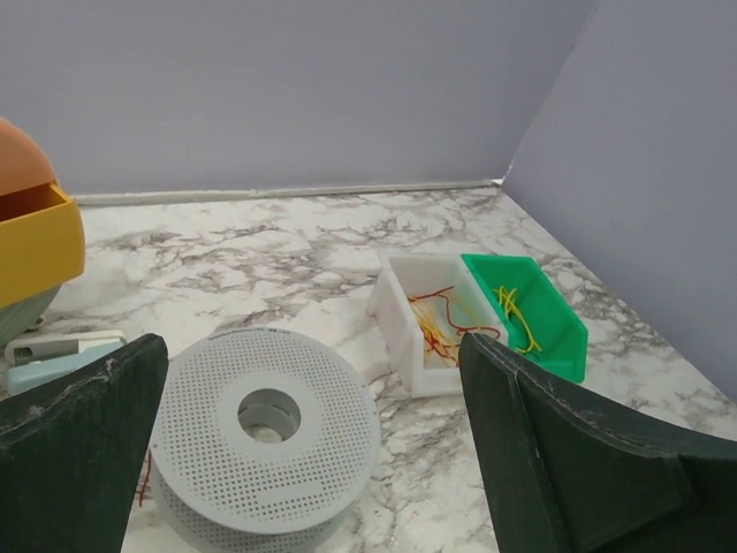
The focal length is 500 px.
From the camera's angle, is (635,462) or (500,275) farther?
(500,275)

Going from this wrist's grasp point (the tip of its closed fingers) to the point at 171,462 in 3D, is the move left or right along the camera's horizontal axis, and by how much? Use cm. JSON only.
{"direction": "left", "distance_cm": 13.4}

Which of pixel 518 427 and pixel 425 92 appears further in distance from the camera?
pixel 425 92

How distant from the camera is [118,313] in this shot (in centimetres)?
53.5

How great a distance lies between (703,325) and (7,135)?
92.9 cm

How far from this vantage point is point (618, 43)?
858 millimetres

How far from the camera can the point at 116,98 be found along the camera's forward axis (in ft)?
1.99

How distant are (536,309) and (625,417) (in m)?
0.64

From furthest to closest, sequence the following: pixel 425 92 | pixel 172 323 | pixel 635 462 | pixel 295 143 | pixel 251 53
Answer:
pixel 425 92 → pixel 295 143 → pixel 251 53 → pixel 172 323 → pixel 635 462

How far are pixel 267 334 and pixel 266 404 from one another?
6.9 centimetres

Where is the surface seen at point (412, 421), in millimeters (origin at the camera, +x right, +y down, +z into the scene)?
(47, 158, 548)

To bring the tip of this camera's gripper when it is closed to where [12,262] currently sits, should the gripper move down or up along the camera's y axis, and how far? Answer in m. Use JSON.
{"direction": "up", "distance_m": 0.032}

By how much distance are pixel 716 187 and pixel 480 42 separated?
420mm

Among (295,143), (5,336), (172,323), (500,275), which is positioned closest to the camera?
(5,336)

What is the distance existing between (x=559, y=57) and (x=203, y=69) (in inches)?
25.40

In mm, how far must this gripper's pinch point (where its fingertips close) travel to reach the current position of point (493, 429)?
56

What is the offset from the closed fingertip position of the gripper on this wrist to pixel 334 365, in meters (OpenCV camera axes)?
(-0.018, 0.067, 0.338)

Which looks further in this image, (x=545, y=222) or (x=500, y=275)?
(x=545, y=222)

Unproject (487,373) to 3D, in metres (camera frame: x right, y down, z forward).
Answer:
(0.029, 0.024, 0.126)

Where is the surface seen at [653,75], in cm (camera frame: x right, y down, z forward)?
(45.4, -32.1, 82.1)

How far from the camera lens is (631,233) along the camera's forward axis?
0.88 metres

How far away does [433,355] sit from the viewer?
24.22 inches

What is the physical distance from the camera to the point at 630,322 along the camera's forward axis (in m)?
0.82

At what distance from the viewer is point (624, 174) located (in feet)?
2.88

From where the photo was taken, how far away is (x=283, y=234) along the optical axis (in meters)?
0.73

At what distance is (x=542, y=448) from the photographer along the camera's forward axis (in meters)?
0.09

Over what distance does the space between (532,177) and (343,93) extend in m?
0.47
